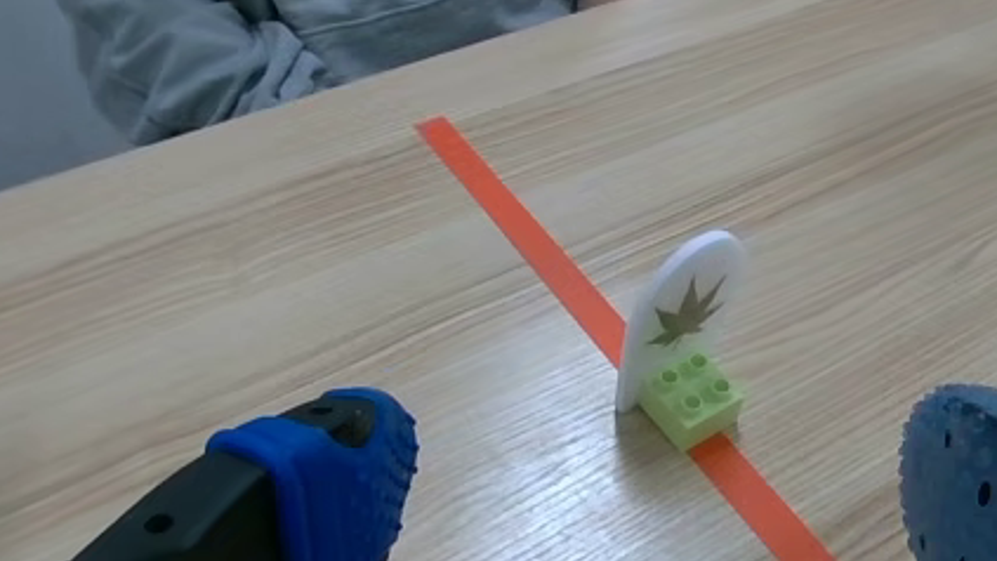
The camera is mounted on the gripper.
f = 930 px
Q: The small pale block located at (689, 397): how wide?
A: 3.7 cm.
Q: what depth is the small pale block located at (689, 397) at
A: 39.5 cm.
